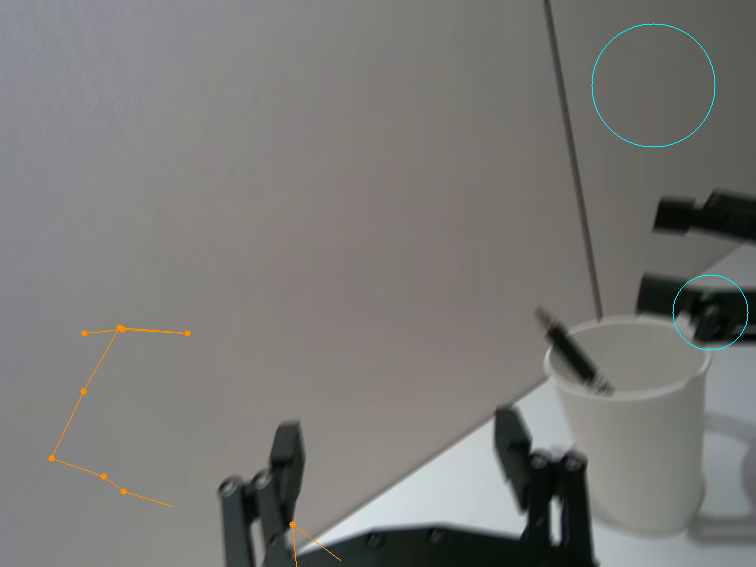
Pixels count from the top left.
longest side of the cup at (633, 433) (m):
0.135
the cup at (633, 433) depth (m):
0.252
